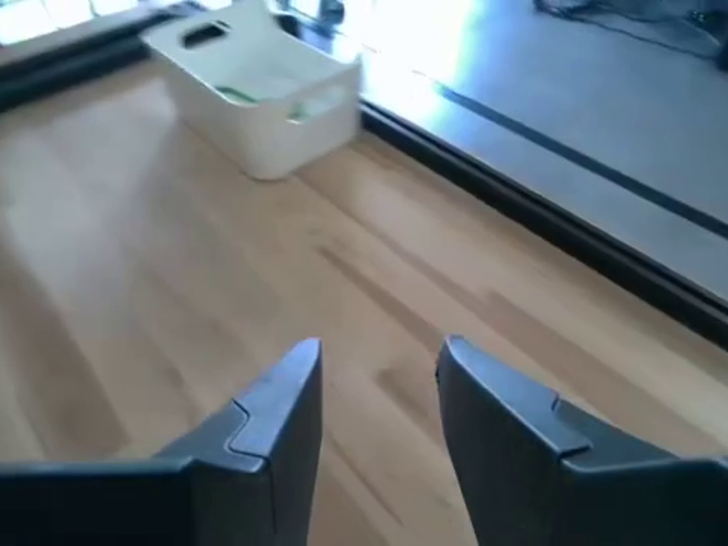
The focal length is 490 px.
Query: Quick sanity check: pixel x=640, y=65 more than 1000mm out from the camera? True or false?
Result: true
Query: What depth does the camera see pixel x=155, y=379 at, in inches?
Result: 12.2in
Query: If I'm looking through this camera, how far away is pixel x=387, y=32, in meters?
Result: 2.594m
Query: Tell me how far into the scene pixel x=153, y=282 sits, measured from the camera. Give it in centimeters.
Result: 36.3cm
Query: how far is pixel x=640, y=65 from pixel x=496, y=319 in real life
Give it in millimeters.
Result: 2470mm
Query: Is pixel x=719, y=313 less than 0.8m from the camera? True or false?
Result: true
